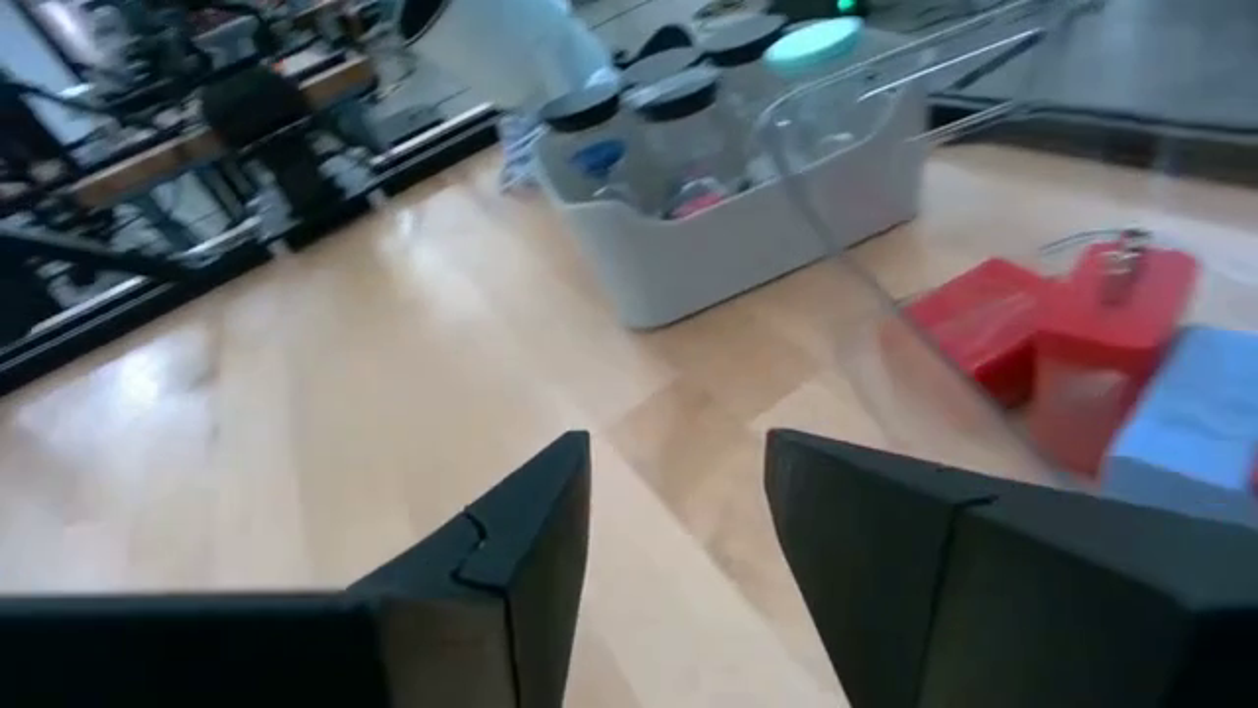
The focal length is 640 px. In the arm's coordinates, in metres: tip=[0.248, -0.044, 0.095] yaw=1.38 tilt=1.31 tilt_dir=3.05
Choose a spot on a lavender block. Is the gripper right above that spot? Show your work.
Lavender block: pixel (1190, 425)
Where the gripper would land: below the picture
Offset right in the picture ~ 0.111 m
Offset up in the picture ~ 0.038 m
Picture right, in the arm's axes = (cos(yaw), sin(yaw)) = (cos(1.38), sin(1.38)) = (0.190, 0.982)
Picture up, in the arm's axes = (-sin(yaw), cos(yaw)) = (-0.982, 0.190)
Move = offset right * picture right + offset up * picture up = 0.111 * (0.190, 0.982) + 0.038 * (-0.982, 0.190) = (-0.016, 0.116) m
Target = tip + move = (0.248, -0.044) + (-0.016, 0.116) = (0.232, 0.072) m
Distance to move = sqrt((-0.016)**2 + 0.116**2) = 0.117 m
Lined up (within 0.02 m)? 0.117 >= 0.02, so no
